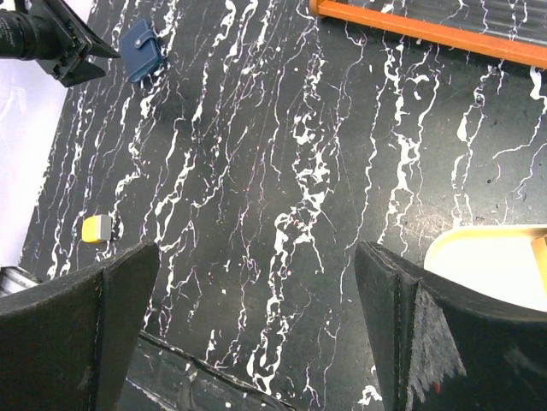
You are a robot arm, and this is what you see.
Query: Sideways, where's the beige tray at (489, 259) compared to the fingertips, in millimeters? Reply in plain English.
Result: Maybe 214 millimetres to the right.
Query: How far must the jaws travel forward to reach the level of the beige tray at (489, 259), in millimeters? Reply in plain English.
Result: 79 millimetres from the fingertips.
